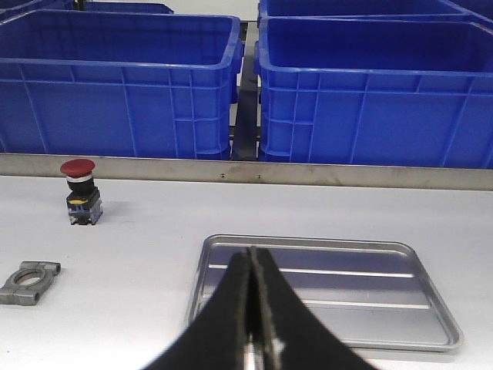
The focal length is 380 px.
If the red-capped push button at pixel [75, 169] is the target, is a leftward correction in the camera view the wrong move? No
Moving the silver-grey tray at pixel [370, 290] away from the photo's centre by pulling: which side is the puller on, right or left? Right
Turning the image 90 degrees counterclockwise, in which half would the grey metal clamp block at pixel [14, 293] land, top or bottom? Bottom
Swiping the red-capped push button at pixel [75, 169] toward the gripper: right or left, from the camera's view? Right
